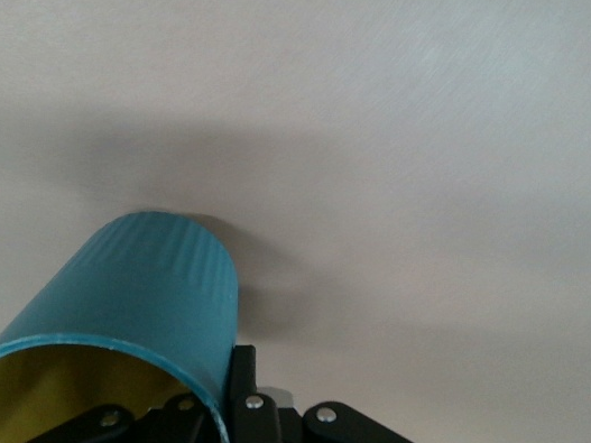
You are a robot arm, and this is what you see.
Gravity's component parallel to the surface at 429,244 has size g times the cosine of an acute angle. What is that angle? About 90 deg
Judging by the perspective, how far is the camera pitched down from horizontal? About 75 deg
